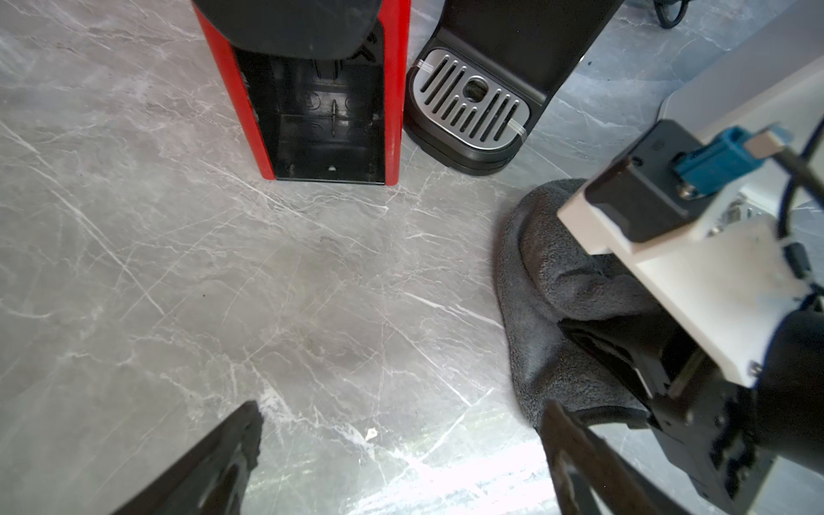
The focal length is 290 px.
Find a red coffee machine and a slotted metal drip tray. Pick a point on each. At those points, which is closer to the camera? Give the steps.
Red coffee machine: at (313, 50), depth ≈ 9.7 cm
Slotted metal drip tray: at (473, 108), depth ≈ 24.9 cm
Compare the depths: 9.7 < 24.9
Answer: red coffee machine
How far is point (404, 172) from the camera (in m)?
0.249
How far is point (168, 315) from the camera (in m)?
0.194
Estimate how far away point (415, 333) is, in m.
0.214
